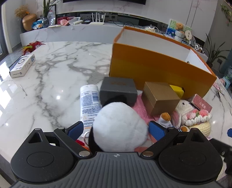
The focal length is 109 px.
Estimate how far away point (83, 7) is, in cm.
116.7
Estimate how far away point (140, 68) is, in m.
0.237
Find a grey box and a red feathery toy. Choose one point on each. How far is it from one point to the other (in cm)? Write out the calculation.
Grey box: at (118, 88), depth ≈ 21.3 cm
Red feathery toy: at (32, 45), depth ≈ 43.5 cm
Offset in the image plane ≈ 56.7 cm
Depth offset = 43.5 - 21.3 = 22.2 cm
Straight-line distance = sqrt(offset in the image plane^2 + depth offset^2) = sqrt(56.7^2 + 22.2^2) = 60.9 cm
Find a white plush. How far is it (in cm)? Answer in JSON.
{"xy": [119, 128], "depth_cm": 13.7}
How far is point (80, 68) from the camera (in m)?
0.326
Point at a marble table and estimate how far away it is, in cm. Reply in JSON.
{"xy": [50, 80], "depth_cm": 27.5}
